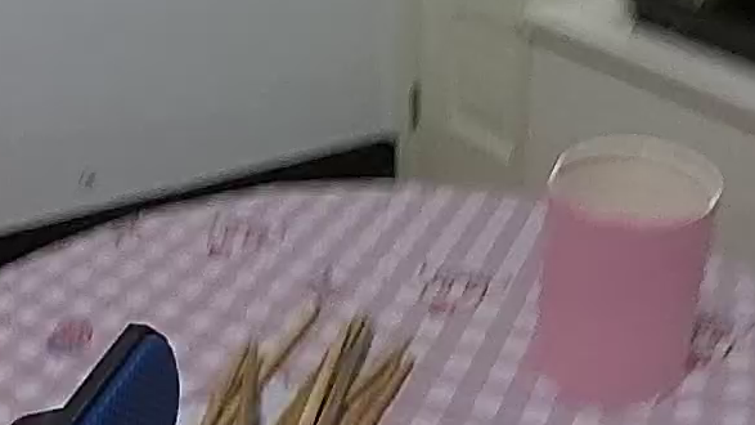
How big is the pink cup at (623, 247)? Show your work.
True span ≈ 13.6 cm
Edge pixels: (594, 405), (644, 137)
Apparent span = √((644 - 594)² + (405 - 137)²) = 273 px
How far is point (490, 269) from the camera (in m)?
0.484
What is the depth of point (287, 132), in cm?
189.7
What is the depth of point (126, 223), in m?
0.505
